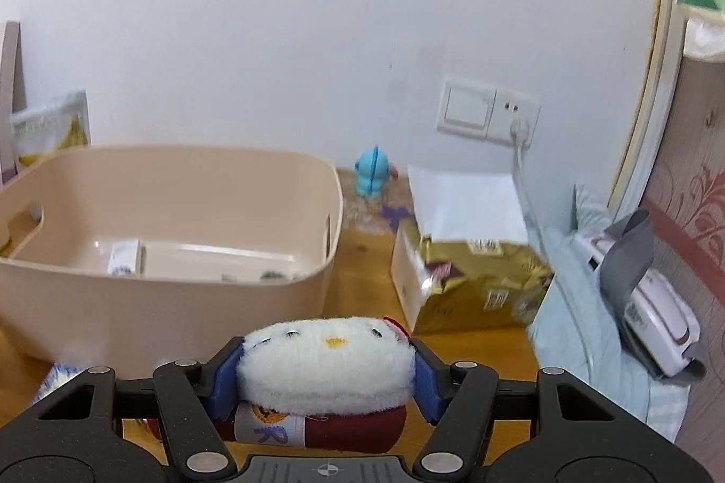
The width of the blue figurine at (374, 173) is 2 inches.
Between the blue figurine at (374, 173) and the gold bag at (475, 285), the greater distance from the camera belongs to the blue figurine.
